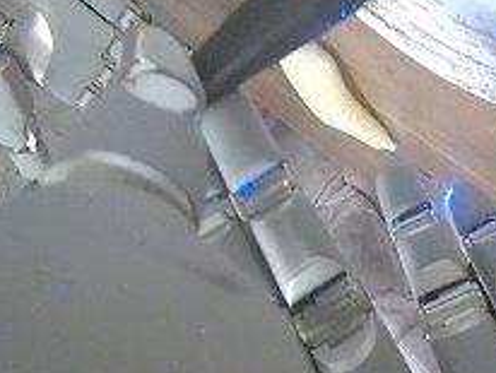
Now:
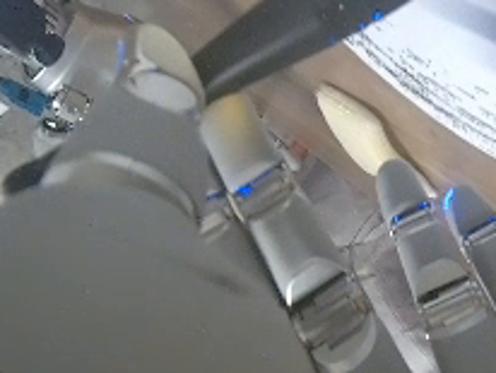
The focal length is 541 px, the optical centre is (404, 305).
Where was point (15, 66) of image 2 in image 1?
out of view
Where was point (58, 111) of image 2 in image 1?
out of view
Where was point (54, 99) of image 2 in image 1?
out of view
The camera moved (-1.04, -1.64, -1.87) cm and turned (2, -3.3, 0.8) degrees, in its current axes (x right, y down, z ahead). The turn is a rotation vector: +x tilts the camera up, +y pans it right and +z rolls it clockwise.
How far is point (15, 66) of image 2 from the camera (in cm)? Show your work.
Same point in image 1: out of view, so can't triangulate
Estimated depth ≈ 34.2 cm
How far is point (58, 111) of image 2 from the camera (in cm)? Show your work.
Same point in image 1: out of view, so can't triangulate
Estimated depth ≈ 36.2 cm
